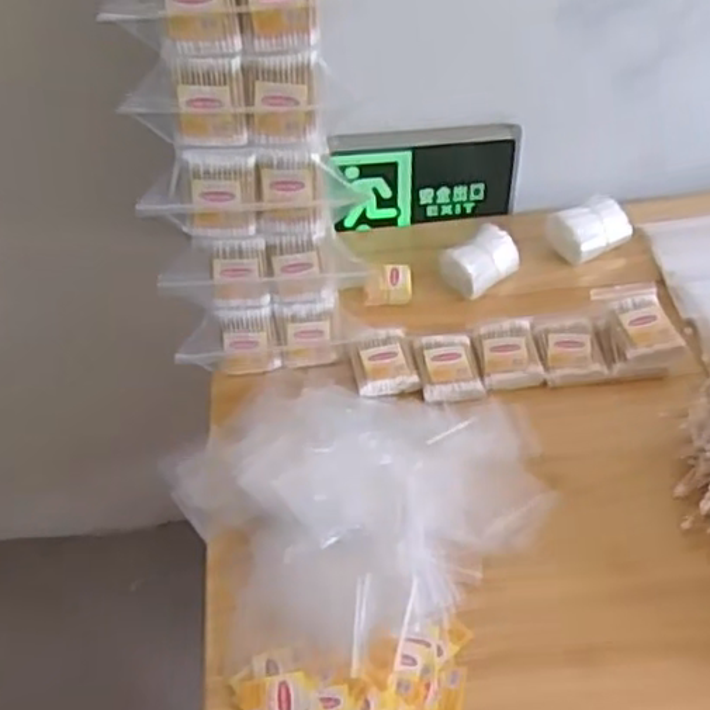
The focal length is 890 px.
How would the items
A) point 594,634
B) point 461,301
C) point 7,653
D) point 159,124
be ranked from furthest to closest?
point 7,653 → point 461,301 → point 159,124 → point 594,634

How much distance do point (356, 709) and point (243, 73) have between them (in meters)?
0.463

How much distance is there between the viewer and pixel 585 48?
0.916 meters

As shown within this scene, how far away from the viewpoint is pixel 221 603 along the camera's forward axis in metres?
0.662

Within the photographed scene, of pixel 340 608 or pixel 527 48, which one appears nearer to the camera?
pixel 340 608

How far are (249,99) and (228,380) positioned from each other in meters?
0.263

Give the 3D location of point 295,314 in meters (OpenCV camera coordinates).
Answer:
(-0.053, -0.037, 0.804)

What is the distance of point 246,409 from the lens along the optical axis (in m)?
0.781

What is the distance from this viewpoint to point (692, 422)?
70.9 centimetres

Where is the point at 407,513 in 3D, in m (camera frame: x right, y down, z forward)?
(0.040, 0.123, 0.689)

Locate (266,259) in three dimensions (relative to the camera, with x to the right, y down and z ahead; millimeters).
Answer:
(-76, -82, 768)

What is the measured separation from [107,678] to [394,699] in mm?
897

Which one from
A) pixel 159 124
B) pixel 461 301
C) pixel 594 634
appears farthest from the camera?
pixel 461 301

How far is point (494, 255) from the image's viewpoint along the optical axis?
2.910 feet

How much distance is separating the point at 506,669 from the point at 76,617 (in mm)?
941

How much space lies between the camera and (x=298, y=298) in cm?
79.3

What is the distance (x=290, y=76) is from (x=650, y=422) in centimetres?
40.6

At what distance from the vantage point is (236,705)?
1.994 ft

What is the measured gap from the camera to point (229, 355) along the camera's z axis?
81.6 cm

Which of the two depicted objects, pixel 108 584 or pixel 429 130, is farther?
pixel 108 584

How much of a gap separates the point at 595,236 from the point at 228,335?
0.385 m

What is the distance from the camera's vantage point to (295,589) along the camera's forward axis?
65.9 cm

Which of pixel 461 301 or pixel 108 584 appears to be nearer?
pixel 461 301
